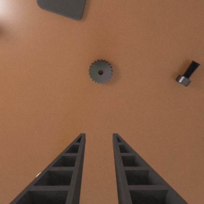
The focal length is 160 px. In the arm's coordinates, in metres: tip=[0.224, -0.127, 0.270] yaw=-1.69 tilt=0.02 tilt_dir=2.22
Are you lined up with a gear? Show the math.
Gear: at (98, 67)
Where the gripper would land: (100, 76)
Gap right in the image: about -0.004 m
Gap up in the image: about 0.016 m
Image right, in the arm's axes = (cos(yaw), sin(yaw)) = (cos(-1.69), sin(-1.69)) = (-0.119, -0.993)
Image up, in the arm's axes = (-sin(yaw), cos(yaw)) = (0.993, -0.119)
Move = gap right * image right + gap up * image up = -0.004 * (-0.119, -0.993) + 0.016 * (0.993, -0.119) = (0.016, 0.002) m
Target = tip + move = (0.224, -0.127) + (0.016, 0.002) = (0.240, -0.125) m
Distance to move = sqrt(0.016^2 + 0.002^2) = 0.016 m
Lined up (within 0.02 m)? 0.016 < 0.02, so yes
